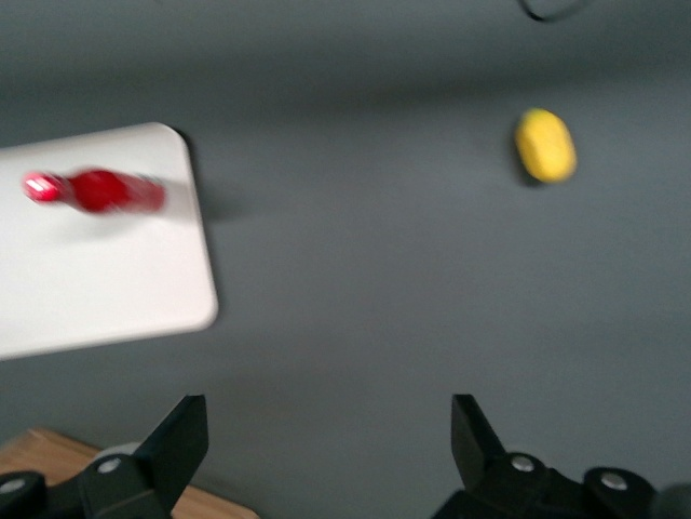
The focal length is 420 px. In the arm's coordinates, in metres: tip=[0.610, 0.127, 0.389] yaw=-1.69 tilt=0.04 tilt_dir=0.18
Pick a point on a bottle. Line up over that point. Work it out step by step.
Bottle: pixel (97, 191)
Where the gripper would land: (348, 274)
Offset right in the image ≈ -0.237 m
Offset up in the image ≈ 0.103 m
Image right, in the arm's axes = (cos(yaw), sin(yaw)) = (cos(-1.69), sin(-1.69)) = (-0.119, -0.993)
Image up, in the arm's axes = (-sin(yaw), cos(yaw)) = (0.993, -0.119)
Move = offset right × image right + offset up × image up = -0.237 × (-0.119, -0.993) + 0.103 × (0.993, -0.119) = (0.130, 0.223) m
Target = tip + move = (0.610, 0.127) + (0.130, 0.223) = (0.740, 0.350) m
Distance to move = √(0.130² + 0.223²) = 0.258 m
Lined up before moving (within 0.02 m)? 0.258 ≥ 0.02, so no
